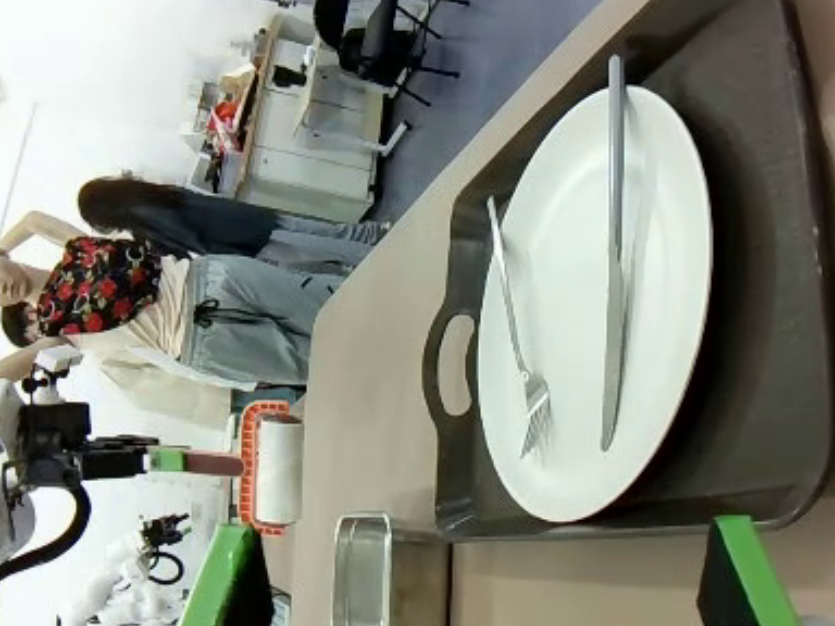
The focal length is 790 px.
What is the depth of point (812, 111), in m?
0.32
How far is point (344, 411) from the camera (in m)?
1.02
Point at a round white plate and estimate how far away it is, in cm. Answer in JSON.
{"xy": [566, 368], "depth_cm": 47.6}
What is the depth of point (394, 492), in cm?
78.3
